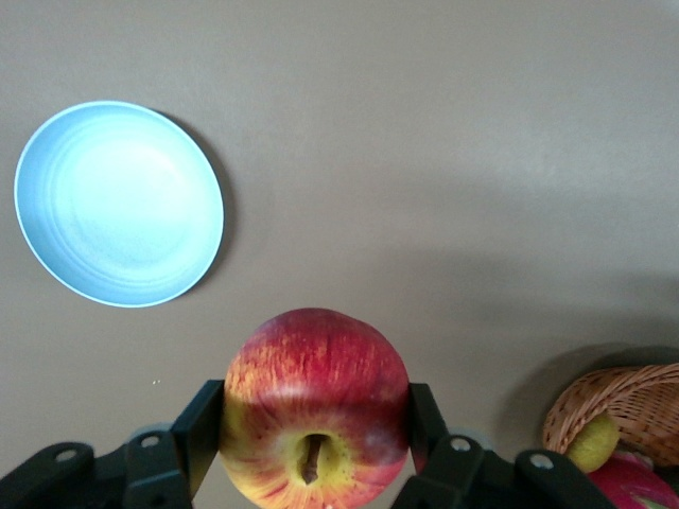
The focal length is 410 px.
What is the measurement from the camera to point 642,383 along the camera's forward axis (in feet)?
1.335

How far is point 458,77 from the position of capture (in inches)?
15.51

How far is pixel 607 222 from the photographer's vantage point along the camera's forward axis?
1.415 ft

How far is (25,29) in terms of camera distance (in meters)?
0.376

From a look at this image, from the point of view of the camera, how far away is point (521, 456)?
0.107 m

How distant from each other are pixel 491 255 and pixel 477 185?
0.077 metres

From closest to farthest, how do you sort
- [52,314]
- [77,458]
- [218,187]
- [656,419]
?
1. [77,458]
2. [218,187]
3. [52,314]
4. [656,419]

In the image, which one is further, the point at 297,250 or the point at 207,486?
the point at 207,486

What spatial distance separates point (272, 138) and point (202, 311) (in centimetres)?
19.9

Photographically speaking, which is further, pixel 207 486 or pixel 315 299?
pixel 207 486

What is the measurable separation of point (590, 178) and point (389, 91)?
8.86 inches

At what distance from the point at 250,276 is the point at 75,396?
0.255 m

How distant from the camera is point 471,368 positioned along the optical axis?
0.471 meters

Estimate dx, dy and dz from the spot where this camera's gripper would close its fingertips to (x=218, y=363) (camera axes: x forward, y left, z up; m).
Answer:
(0.298, 0.130, -0.055)

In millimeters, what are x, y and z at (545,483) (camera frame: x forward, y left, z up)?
(95, -47, -52)

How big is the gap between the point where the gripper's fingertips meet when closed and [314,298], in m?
0.283

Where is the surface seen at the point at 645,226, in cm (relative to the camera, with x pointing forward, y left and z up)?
(43.3, -32.2, 3.5)

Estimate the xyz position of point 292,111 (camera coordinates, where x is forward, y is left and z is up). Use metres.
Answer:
(0.398, 0.049, 0.143)

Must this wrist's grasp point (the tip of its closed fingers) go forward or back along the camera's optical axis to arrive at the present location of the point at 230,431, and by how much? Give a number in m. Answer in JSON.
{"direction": "back", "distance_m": 0.033}

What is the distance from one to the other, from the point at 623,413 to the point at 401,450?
0.472 m

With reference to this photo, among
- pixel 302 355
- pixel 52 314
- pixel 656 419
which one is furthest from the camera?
pixel 656 419

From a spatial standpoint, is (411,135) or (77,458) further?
(411,135)

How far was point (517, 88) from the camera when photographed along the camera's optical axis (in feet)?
1.303

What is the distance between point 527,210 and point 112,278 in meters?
0.437

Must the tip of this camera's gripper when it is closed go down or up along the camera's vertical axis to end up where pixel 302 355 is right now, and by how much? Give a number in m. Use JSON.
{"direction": "up", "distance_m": 0.032}

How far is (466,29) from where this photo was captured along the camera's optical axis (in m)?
0.383

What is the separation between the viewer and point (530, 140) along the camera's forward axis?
1.343 ft
